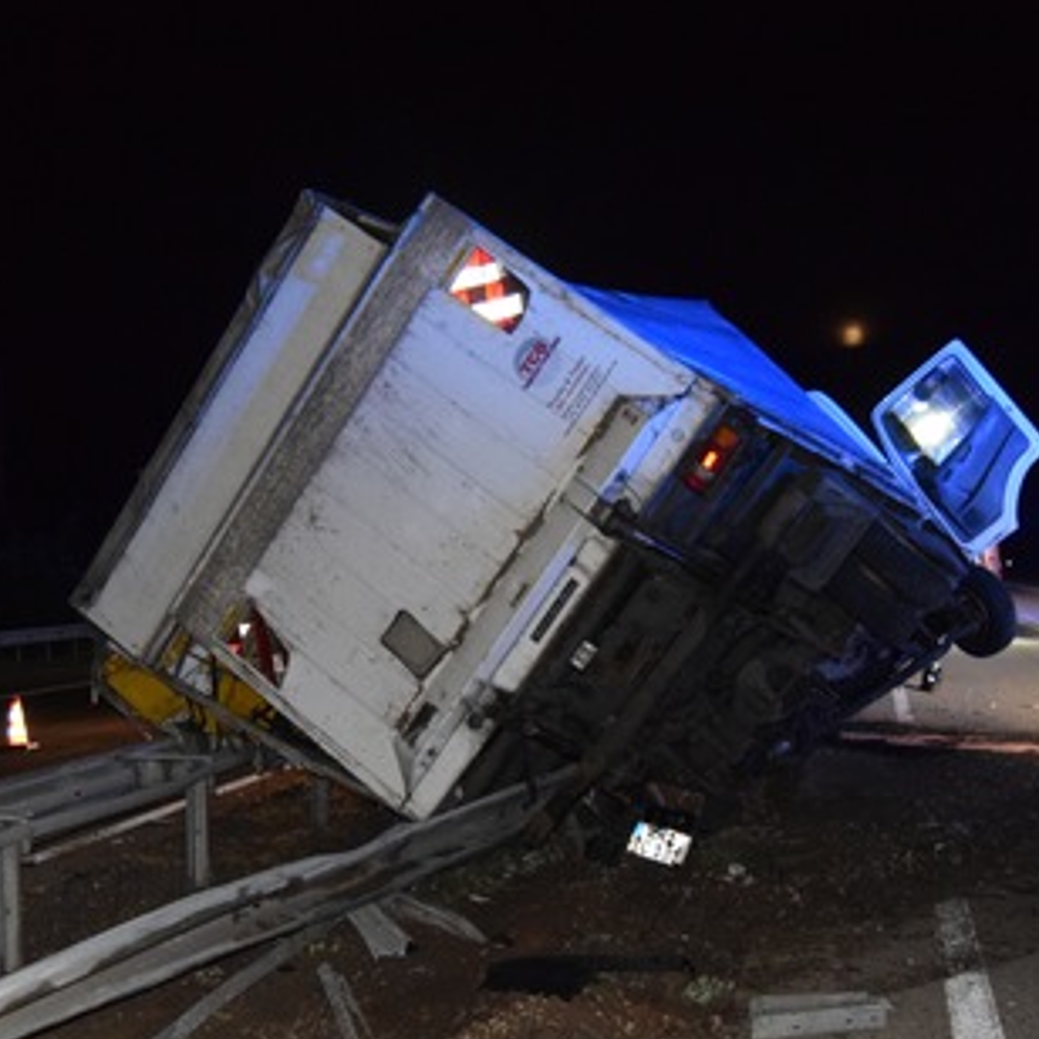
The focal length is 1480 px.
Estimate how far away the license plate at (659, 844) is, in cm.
690.2
